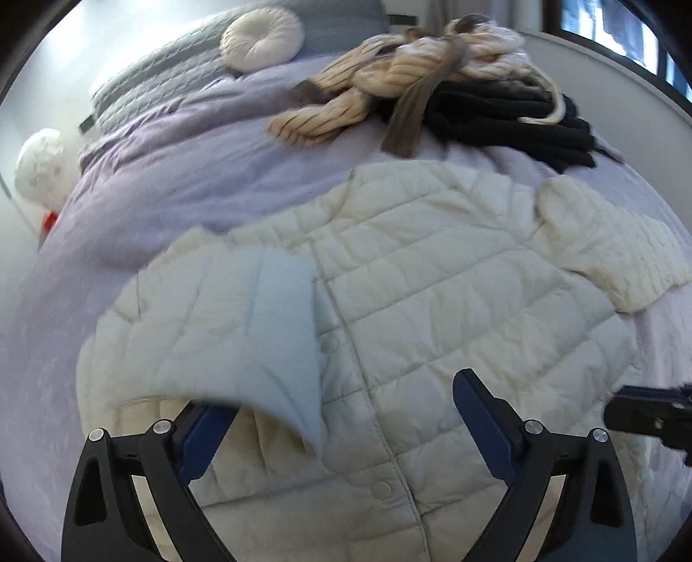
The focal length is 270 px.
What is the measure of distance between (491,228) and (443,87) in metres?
0.246

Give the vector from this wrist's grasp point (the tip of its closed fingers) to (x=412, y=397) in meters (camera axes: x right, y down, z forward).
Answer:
(0.034, 0.020, 0.000)

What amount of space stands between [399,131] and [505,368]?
1.019 feet

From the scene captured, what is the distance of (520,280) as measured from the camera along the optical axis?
0.153 metres

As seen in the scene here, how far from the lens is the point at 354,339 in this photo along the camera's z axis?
15.7cm

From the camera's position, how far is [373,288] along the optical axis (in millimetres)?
175

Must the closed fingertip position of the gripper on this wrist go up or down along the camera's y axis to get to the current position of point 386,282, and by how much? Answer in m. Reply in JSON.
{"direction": "up", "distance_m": 0.042}

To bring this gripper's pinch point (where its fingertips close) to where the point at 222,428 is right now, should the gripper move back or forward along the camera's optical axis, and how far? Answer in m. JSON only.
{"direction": "back", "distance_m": 0.048}

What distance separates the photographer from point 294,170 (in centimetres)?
33.9

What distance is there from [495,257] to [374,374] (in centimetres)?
11.6

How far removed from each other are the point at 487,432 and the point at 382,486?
0.218 feet

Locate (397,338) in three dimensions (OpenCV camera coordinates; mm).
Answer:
(29, 26, 152)

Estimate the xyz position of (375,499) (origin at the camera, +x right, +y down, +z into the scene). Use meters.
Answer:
(0.013, 0.101, 0.102)

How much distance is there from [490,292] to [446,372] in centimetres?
6.1

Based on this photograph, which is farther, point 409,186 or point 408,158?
point 408,158

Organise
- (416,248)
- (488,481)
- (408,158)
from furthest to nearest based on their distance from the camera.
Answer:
(408,158) → (416,248) → (488,481)

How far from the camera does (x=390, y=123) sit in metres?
0.301

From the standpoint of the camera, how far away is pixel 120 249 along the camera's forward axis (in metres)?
0.281

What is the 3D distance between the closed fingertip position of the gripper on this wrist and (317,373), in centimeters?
1.8

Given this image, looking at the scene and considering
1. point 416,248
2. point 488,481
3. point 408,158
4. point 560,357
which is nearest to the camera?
point 488,481

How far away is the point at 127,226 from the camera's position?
30.0 centimetres

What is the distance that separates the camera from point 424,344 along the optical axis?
0.479 ft

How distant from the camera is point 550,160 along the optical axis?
0.290 metres

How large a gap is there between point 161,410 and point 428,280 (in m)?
0.202

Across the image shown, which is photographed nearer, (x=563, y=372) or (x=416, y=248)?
(x=563, y=372)

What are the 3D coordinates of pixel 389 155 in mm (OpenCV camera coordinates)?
(55, -185, 321)

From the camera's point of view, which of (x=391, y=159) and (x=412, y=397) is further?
(x=391, y=159)
